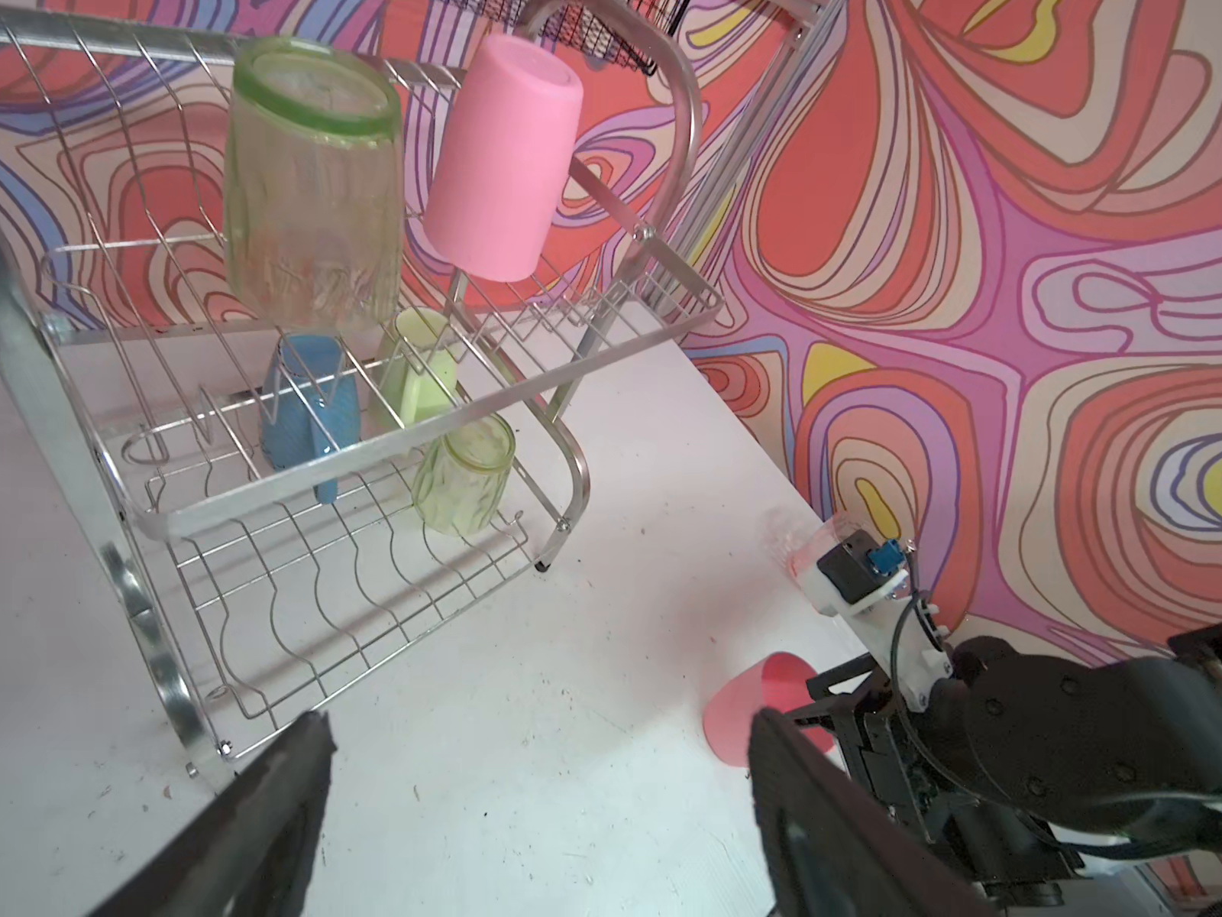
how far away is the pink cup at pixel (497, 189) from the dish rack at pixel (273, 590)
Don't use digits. three hundred fifty-seven millimetres
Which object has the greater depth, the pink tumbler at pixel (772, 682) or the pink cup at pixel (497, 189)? the pink tumbler
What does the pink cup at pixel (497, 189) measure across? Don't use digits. seventy millimetres
